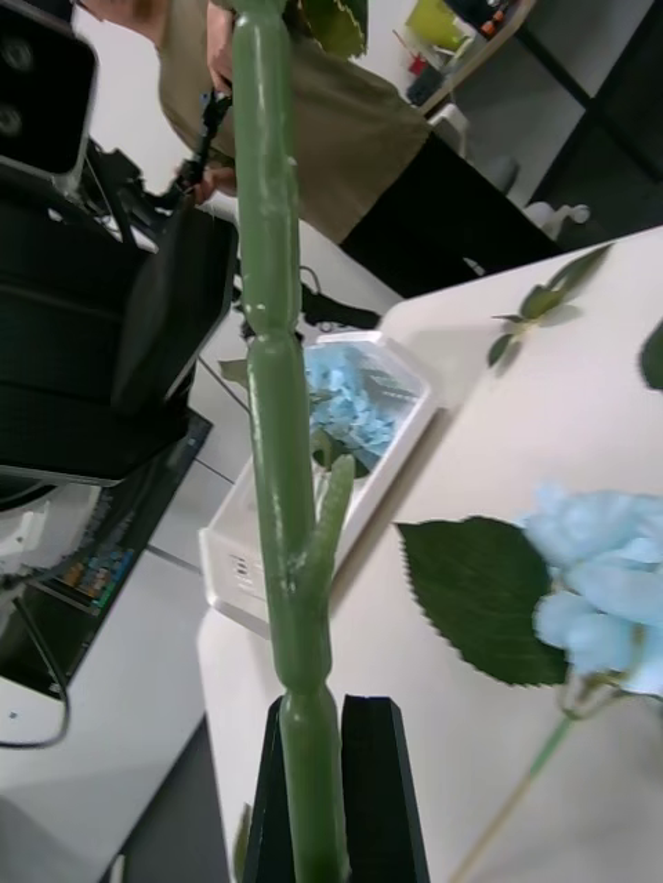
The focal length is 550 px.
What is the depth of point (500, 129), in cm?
239.1
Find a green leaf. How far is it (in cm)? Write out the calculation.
Pixel: (486, 589)
Edge pixels: (467, 520), (496, 678)
Apparent span = √((496 − 467)² + (678 − 520)²) = 161 px
Real span ≈ 8.2 cm
Depth = focal length × real span ÷ apparent span = 550 × 8.2 ÷ 161 = 28.0 cm
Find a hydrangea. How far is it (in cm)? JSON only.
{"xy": [608, 562], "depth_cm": 22.7}
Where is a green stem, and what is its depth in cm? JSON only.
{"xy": [565, 725], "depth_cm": 31.0}
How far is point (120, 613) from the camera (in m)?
2.346
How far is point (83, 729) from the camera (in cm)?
242.0
